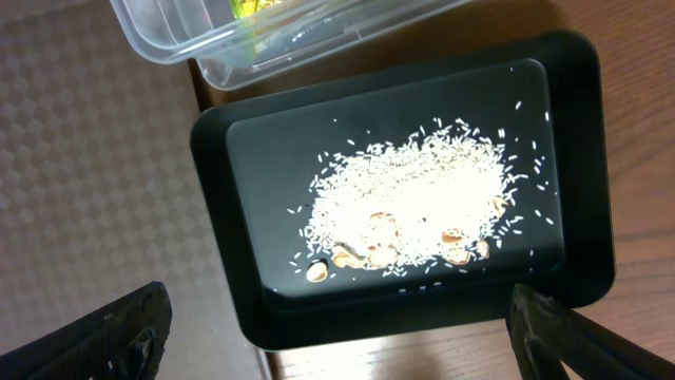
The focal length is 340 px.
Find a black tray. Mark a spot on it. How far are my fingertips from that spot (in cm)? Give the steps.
Where the fingertips would meet: pixel (333, 314), depth ≈ 9.5 cm
Black tray: pixel (261, 136), depth ≈ 27.0 cm
Forward = object depth - fingertip depth = 27.0 - 9.5 = 17.5 cm
Right of the fingertips ≈ -5.8 cm
Down from the fingertips ≈ -7.6 cm
Distance = √(forward² + right² + down²) = √(17.5² + (-5.8)² + (-7.6)²) = 19.9 cm
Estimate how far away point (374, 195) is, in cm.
26.8
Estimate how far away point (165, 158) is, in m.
0.279
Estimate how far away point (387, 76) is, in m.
0.239
